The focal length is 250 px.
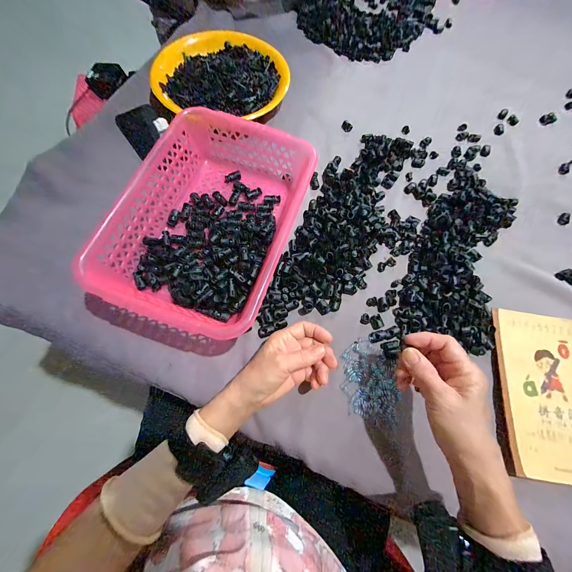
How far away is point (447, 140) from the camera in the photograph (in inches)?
19.57

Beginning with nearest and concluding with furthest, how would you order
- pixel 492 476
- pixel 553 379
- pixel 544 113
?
pixel 492 476
pixel 553 379
pixel 544 113

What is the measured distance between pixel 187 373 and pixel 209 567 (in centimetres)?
18.9

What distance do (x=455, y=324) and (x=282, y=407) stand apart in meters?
0.262

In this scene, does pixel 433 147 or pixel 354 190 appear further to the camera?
pixel 433 147

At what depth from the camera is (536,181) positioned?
48.3cm

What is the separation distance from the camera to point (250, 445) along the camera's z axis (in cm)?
29.8

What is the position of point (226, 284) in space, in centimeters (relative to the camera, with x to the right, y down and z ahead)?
(-8.0, -0.2, 34.4)

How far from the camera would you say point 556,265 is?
424mm

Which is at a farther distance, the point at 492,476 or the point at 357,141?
the point at 357,141

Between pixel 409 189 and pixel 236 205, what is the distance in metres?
0.301

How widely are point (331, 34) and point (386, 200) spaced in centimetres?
44.8

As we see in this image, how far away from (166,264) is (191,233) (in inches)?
2.37

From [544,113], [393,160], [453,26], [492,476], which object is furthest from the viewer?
[453,26]

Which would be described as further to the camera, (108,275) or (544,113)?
(544,113)

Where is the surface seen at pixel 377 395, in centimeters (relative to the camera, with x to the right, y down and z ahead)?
(11.9, 14.3, 33.2)

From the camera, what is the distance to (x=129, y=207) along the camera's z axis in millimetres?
330

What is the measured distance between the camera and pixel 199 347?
1.108ft

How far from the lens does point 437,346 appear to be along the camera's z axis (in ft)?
0.863

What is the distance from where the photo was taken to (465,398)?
0.230 m

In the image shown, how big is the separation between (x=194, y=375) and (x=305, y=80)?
61.3cm

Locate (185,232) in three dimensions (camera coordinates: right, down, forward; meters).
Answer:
(-0.152, -0.080, 0.384)

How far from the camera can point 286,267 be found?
14.50 inches
